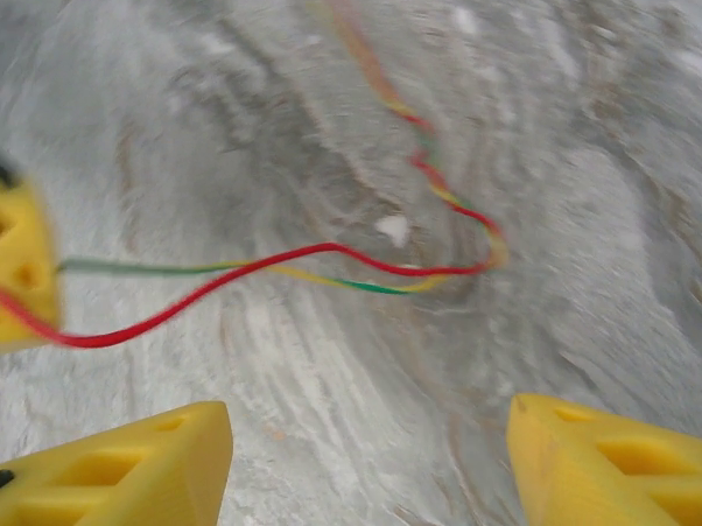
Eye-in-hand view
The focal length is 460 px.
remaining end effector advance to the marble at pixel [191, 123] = 27 centimeters
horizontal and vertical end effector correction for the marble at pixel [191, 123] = Left by 12 centimeters, up by 1 centimeter
